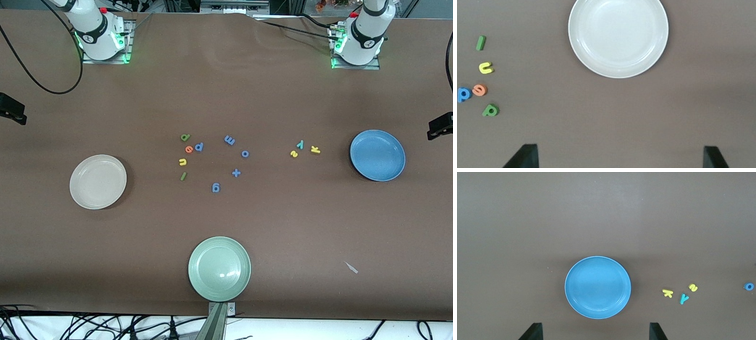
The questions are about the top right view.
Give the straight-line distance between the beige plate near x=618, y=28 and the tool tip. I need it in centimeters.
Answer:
42.7 cm
